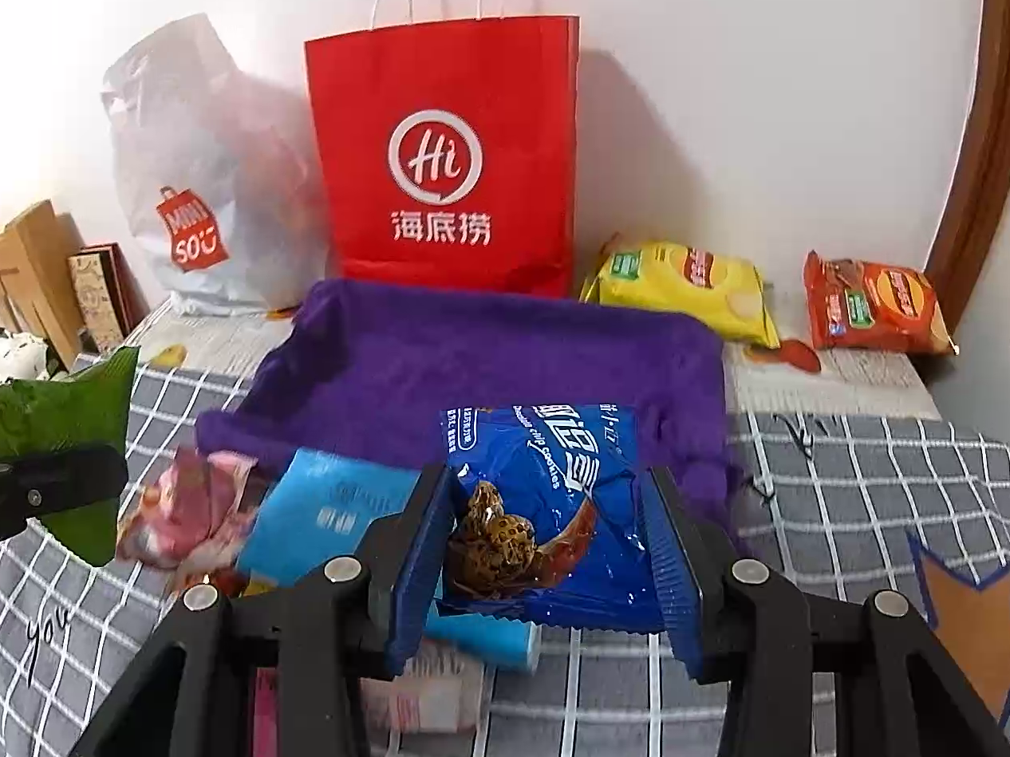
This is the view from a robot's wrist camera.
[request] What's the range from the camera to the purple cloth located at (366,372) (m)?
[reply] 0.392m
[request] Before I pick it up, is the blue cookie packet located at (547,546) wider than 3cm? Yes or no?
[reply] Yes
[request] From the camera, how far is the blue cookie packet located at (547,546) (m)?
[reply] 0.105m
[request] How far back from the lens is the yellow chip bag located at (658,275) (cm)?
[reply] 44.8cm
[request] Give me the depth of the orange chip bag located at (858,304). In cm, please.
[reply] 43.2cm
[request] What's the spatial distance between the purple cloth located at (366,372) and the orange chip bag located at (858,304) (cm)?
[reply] 47.6cm
